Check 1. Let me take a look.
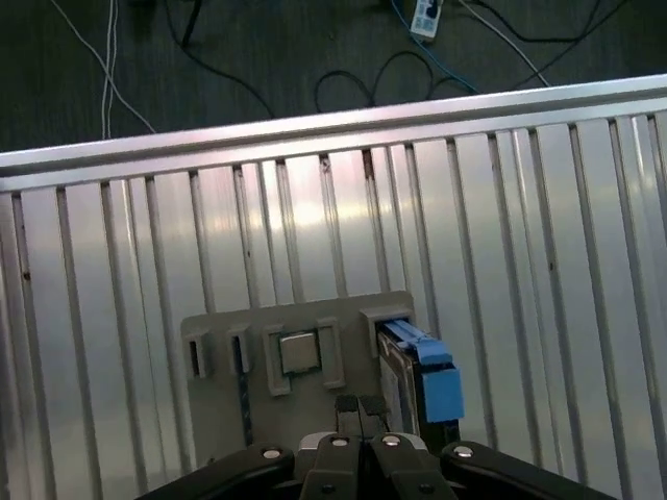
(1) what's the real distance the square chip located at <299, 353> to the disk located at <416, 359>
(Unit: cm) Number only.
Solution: 15.2
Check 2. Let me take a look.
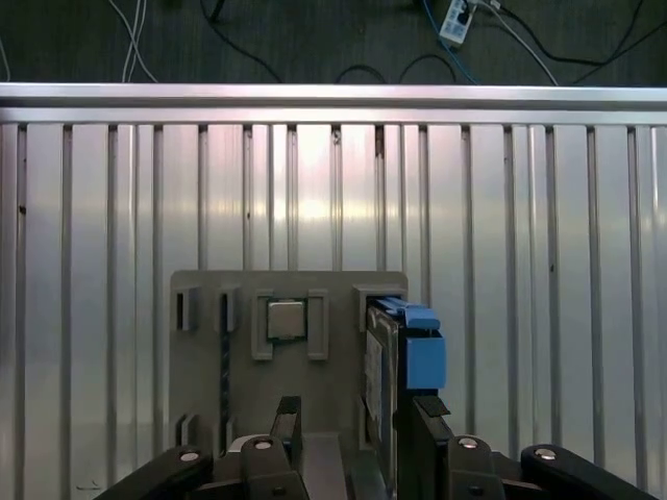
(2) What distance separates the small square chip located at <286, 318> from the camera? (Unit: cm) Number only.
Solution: 35.1
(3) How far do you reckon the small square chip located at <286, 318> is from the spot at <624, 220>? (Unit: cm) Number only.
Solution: 32.8
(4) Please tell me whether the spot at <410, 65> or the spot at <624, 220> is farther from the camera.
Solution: spot at <410, 65>
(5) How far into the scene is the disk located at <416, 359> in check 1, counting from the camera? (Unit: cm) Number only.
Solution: 22.7
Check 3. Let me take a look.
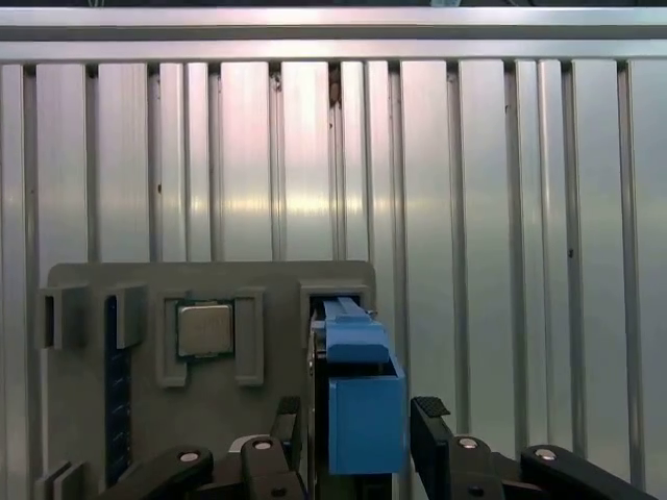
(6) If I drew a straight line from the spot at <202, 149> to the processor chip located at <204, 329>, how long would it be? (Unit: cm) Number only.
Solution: 11.7
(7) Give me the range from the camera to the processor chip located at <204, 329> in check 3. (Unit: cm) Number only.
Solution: 25.2
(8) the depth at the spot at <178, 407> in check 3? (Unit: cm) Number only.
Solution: 25.9
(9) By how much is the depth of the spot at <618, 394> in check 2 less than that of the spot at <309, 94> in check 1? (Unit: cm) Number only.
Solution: 84.3
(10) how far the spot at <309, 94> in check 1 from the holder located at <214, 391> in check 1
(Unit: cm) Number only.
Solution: 104.7
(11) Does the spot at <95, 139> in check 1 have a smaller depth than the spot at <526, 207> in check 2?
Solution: no
